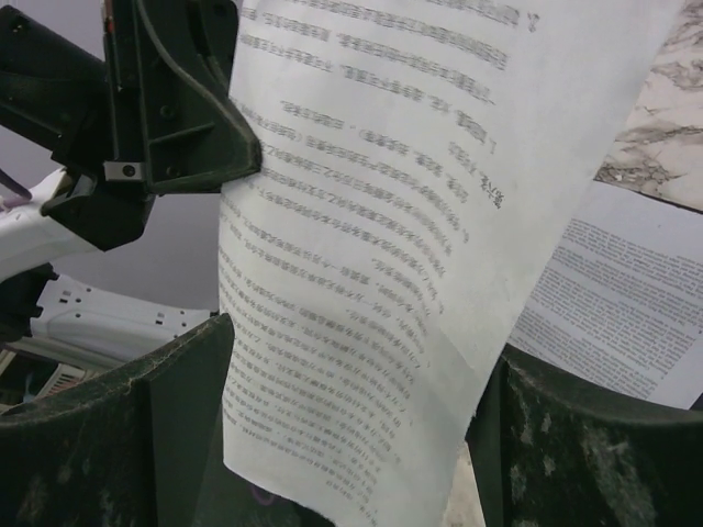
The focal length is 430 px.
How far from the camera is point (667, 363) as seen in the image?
351 millimetres

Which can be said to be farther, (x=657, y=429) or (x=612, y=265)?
(x=612, y=265)

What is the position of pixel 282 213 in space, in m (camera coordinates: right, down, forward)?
(-0.027, -0.020, 0.160)

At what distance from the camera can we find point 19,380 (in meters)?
2.27

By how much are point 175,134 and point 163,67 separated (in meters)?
0.04

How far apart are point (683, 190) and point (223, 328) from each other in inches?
17.96

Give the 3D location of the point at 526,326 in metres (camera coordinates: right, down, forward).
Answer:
(0.177, 0.062, 0.442)

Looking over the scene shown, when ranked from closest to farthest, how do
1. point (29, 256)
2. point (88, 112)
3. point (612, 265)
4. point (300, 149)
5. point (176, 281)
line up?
point (300, 149)
point (88, 112)
point (29, 256)
point (612, 265)
point (176, 281)

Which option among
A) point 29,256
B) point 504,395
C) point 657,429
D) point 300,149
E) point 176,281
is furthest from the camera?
point 176,281

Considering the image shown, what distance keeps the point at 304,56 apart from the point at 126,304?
0.48 meters

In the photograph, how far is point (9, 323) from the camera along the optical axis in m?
0.46

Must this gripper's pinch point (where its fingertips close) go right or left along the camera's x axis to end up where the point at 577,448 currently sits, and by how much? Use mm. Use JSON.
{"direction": "right", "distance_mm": 38}

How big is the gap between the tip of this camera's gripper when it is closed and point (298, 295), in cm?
2.2

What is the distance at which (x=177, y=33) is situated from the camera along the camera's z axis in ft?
0.67

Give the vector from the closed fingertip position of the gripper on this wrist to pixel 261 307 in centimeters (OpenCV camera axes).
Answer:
(-3.3, -0.2, 3.1)

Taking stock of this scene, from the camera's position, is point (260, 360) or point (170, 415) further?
point (260, 360)

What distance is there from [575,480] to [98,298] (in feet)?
1.83

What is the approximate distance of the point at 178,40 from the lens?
7.95 inches

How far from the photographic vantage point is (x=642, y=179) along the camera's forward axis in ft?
1.44

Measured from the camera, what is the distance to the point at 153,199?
344 millimetres

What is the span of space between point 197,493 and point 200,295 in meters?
0.80

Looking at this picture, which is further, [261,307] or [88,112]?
[88,112]

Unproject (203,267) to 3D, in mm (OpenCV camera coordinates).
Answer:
(-296, 1, 840)

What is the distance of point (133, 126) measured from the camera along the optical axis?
8.85 inches

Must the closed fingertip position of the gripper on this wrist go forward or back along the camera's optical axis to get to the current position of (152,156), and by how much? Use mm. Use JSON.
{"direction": "forward", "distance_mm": 63}

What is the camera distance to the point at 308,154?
14.6 cm

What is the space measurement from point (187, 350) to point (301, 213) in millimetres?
64
